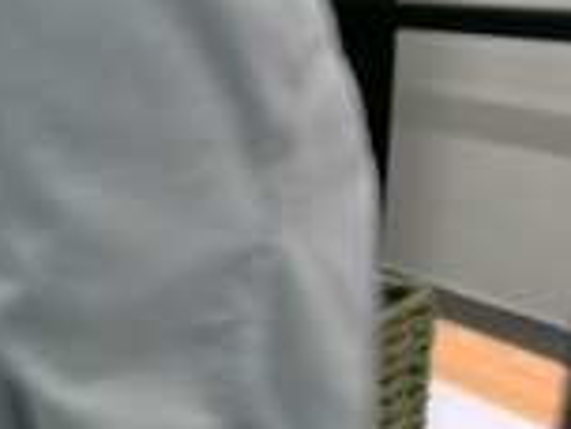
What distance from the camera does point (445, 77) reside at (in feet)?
5.372

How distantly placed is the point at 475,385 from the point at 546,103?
3.576 ft

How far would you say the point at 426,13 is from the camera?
51.72 inches

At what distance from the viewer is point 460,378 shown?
53.0 cm

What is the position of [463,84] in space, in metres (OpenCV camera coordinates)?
(0.325, -0.238, 1.614)

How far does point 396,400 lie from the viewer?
0.375m

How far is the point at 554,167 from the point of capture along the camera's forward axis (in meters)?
1.536

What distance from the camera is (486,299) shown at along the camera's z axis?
168.0cm

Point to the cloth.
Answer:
(133,250)

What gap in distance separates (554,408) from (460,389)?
0.177 ft

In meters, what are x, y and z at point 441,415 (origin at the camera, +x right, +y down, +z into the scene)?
(0.089, 0.117, 0.480)

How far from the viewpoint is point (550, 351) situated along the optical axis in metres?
1.611

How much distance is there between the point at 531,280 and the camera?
1613mm
